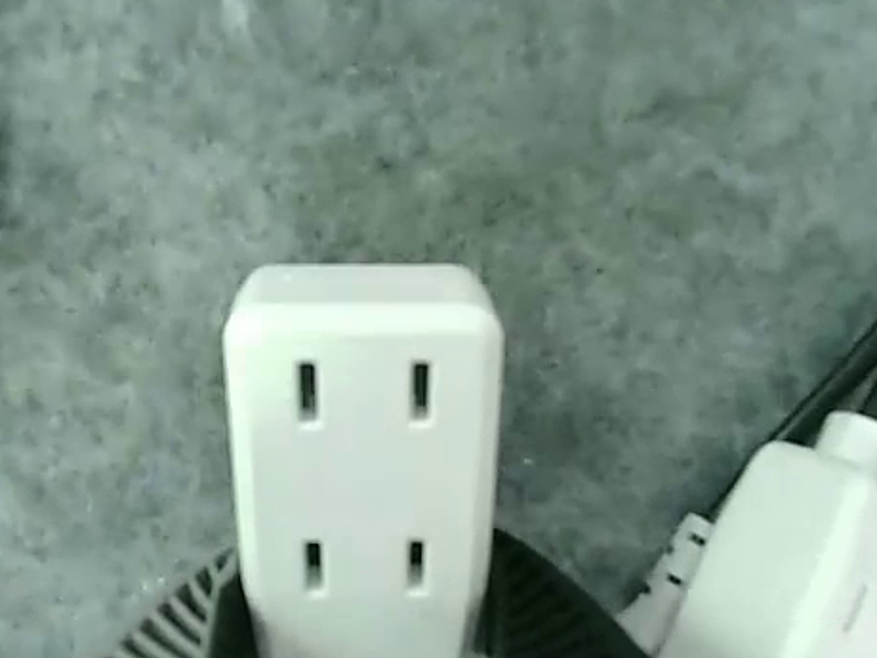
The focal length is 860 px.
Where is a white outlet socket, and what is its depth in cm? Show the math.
Location: (367, 445)
Endpoints: (233, 479), (494, 479)
Size in the image = 494 - 233 = 261 px
Physical size ≈ 3.1 cm
Distance = focal length × physical size / size in the image = 860 × 3.1 / 261 = 10.2 cm
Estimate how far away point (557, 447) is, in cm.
13.7
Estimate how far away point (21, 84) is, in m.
0.117
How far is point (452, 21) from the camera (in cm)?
11.4
